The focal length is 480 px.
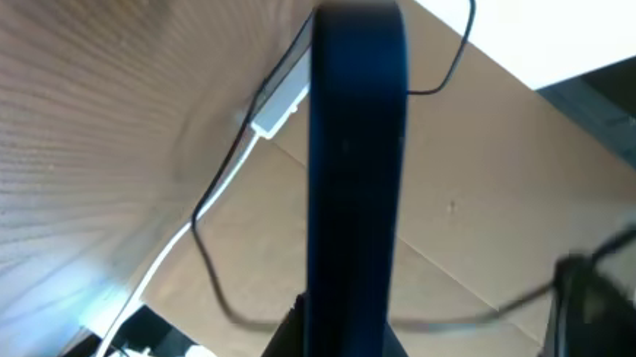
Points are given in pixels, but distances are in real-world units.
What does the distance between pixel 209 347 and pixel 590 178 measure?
848 millimetres

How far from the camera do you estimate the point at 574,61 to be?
798 millimetres

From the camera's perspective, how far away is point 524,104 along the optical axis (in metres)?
0.94

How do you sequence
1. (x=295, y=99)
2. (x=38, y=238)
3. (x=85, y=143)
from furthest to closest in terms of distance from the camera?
(x=295, y=99)
(x=38, y=238)
(x=85, y=143)

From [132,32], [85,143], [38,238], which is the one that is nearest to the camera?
[132,32]

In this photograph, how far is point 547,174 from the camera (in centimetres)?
93.7

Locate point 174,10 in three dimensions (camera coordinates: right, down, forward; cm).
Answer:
(-5.6, -6.6, 18.7)

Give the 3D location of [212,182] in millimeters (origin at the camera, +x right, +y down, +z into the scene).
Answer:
(-130, 5, 595)

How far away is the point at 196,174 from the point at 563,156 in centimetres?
77.2

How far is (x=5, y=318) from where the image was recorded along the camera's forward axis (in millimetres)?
268

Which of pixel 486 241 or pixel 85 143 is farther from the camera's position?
pixel 486 241

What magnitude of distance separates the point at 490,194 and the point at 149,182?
2.514ft

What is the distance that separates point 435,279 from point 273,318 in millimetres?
339

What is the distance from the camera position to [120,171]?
0.871ft

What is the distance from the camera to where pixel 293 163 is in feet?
3.20

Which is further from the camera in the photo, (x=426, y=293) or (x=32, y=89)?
(x=426, y=293)

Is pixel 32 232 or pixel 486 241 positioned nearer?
pixel 32 232

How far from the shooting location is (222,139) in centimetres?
46.2

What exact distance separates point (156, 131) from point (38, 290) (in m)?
0.12

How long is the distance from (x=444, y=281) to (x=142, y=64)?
858 millimetres

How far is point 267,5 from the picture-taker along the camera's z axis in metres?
0.29

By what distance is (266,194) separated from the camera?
978 millimetres

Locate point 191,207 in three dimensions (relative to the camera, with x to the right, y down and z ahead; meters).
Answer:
(-0.157, 0.036, 0.603)
